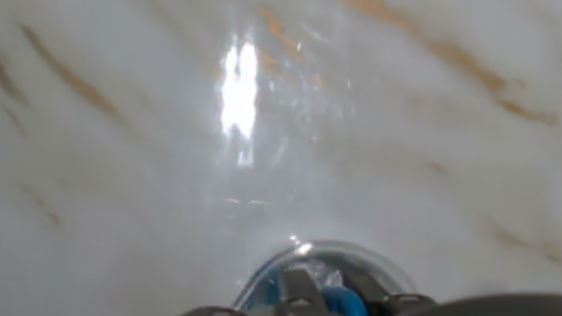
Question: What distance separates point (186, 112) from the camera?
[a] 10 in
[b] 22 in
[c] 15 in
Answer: [c]

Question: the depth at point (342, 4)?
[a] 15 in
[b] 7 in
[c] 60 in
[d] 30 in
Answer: [a]

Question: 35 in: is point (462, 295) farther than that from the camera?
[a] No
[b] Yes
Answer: [a]

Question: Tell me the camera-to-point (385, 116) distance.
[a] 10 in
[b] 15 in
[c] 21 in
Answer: [b]

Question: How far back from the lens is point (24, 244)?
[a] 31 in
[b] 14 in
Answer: [b]

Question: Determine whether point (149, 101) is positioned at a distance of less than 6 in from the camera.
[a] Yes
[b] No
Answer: [b]

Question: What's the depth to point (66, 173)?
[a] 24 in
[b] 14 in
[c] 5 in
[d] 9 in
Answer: [b]

